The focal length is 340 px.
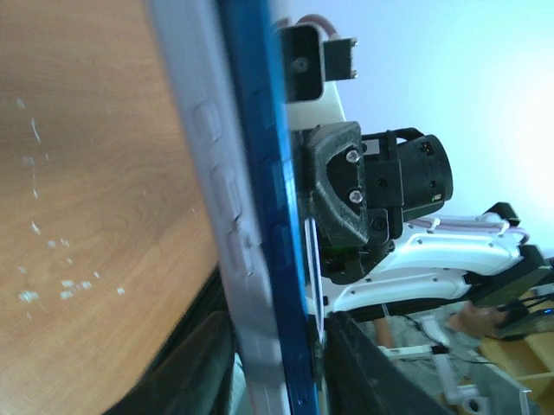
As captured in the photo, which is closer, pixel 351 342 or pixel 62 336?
pixel 351 342

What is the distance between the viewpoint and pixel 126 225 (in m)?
0.37

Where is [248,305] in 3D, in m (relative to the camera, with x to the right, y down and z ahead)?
(-0.006, 0.023, 0.079)

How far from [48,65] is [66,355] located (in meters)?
0.27

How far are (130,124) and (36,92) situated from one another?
0.13m

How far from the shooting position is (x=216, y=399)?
77 mm

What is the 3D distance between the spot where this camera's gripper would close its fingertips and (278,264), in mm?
31

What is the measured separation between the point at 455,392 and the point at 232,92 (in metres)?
0.91

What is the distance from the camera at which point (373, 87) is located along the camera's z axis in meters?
0.66

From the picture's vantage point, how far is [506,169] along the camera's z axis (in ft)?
2.17

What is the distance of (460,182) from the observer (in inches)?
27.20

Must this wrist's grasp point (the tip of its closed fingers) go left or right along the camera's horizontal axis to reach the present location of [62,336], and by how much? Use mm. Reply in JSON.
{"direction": "left", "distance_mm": 167}

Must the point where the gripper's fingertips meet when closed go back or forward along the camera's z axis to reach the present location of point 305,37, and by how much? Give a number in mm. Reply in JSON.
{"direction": "forward", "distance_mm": 91}

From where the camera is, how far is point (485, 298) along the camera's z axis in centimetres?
41.8

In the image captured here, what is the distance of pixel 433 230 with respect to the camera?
353 mm

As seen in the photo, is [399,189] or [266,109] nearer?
[266,109]

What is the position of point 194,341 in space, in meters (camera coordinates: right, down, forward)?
(-0.017, 0.029, 0.073)

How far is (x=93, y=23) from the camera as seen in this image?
41.8 cm

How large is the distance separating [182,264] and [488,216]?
0.38 metres

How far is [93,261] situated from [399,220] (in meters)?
0.27

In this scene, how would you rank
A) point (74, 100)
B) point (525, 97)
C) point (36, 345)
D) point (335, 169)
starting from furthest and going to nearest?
point (525, 97) → point (74, 100) → point (36, 345) → point (335, 169)

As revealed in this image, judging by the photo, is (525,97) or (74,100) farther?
(525,97)

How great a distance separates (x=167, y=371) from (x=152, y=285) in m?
0.35

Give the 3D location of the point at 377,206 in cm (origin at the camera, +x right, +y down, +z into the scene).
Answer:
(5.9, -0.1, 19.3)

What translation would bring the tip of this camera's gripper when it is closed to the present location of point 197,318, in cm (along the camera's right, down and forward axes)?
(-10.0, 10.8, 34.3)

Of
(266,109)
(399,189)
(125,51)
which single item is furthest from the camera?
(125,51)

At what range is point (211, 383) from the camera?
0.07m
